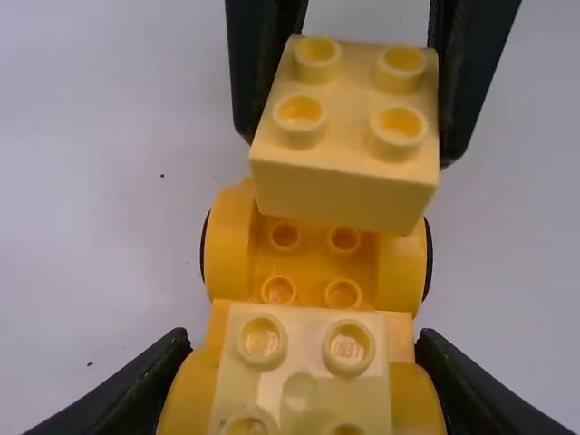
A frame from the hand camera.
How far off is the pale yellow block at column 303, row 385 from the hand's fingertips, in millimeters? Roughly is fine.
30 millimeters
